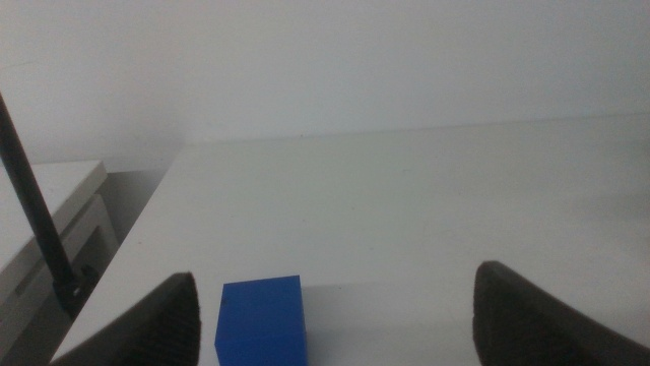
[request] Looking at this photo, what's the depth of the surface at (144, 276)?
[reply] around 41.1 centimetres
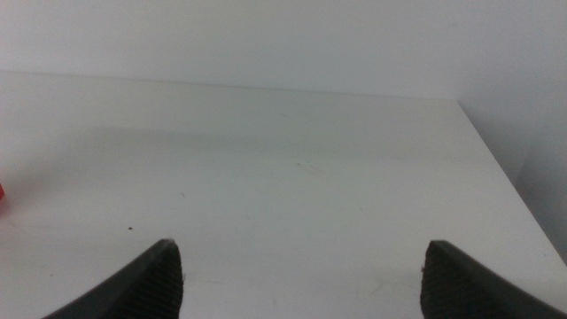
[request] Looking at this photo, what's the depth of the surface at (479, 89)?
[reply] around 63.0 centimetres
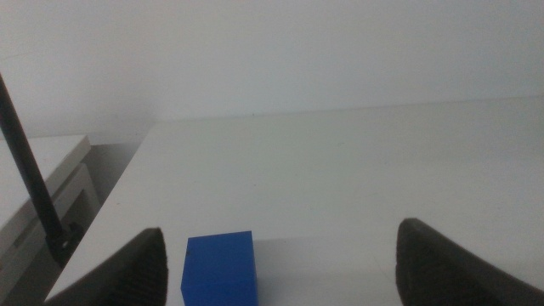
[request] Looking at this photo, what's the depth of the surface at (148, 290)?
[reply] around 10.4 centimetres
